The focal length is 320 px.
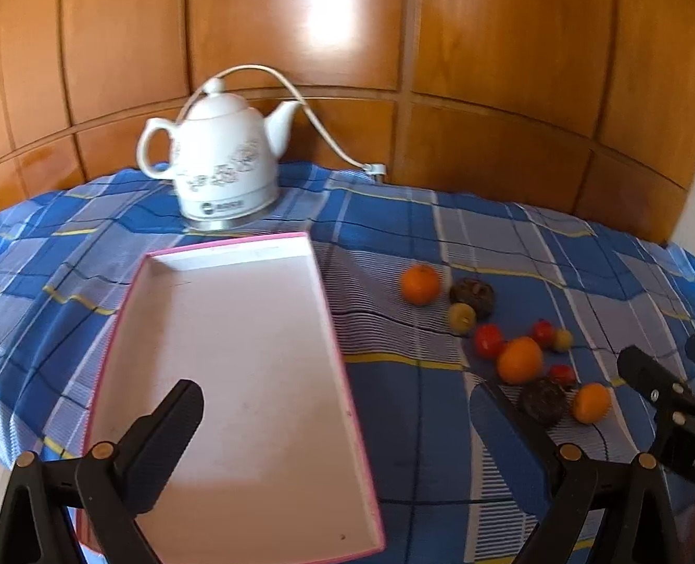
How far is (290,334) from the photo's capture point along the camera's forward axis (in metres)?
0.27

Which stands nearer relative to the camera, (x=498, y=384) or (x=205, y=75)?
(x=498, y=384)

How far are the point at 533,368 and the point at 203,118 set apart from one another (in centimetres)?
44.7

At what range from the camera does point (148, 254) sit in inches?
11.98

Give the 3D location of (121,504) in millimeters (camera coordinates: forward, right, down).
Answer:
(42, -47, 47)

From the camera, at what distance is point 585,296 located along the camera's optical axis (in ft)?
1.11

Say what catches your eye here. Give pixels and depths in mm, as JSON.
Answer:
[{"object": "white floral kettle", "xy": [220, 170], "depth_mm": 354}]

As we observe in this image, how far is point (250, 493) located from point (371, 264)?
25.5 cm

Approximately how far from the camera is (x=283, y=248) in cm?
34.0

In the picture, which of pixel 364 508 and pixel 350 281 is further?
pixel 350 281

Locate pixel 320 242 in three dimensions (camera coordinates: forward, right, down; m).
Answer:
(0.371, -0.031, -0.046)

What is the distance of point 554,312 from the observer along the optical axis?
0.31 metres

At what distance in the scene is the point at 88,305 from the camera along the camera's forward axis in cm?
26.8

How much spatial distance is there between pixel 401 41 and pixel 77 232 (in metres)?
0.63

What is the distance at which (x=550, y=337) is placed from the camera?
0.27 metres

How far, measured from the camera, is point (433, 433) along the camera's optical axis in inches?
8.04

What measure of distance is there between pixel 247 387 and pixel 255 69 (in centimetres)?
50.1

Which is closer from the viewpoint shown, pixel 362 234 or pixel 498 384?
pixel 498 384
